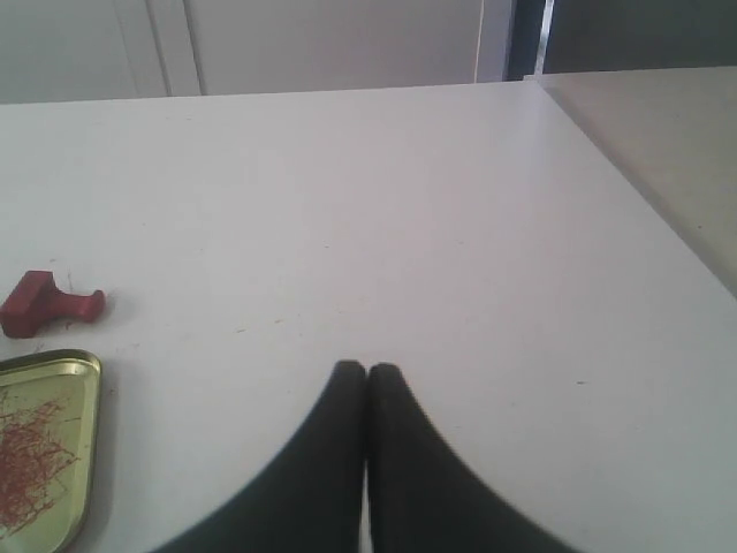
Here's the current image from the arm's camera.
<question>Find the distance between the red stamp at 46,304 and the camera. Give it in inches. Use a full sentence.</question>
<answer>The distance between the lens and the red stamp at 46,304 is 15.1 in.</answer>
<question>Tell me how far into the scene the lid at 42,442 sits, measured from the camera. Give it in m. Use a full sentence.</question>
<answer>From where the picture was taken, the lid at 42,442 is about 0.310 m away.</answer>
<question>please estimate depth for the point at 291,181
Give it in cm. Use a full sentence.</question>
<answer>From the lens, the point at 291,181 is about 54.7 cm away.</answer>
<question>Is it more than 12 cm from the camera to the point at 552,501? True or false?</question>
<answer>true</answer>
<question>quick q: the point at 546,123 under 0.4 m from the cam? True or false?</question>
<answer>false</answer>
